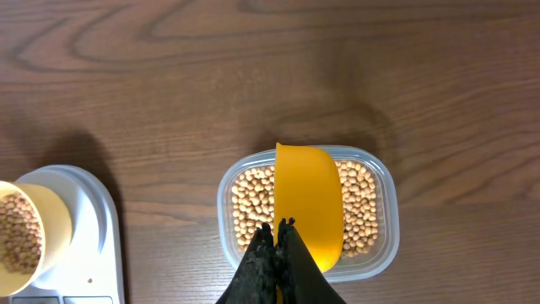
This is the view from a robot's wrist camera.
20 cm — is pixel (x=342, y=103) closer than that to the camera? Answer in JSON.
Answer: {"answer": false}
Judge whether pixel (x=427, y=252) lies more than 12 cm away from the camera. Answer in JSON.
Answer: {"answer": true}
Is pixel (x=18, y=106) more distant from the camera than 20 cm? Answer in JSON.
Answer: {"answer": true}
how far is pixel (x=342, y=96) from pixel (x=179, y=236) in real life
I need it in cm. Answer in JSON.
Answer: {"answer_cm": 26.2}
